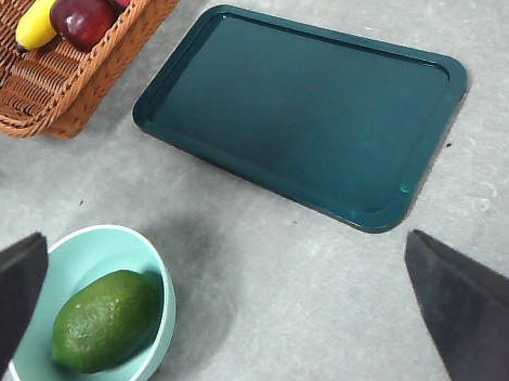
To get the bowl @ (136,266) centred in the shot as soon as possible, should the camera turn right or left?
Left.
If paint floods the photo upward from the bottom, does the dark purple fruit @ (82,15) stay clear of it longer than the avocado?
Yes.
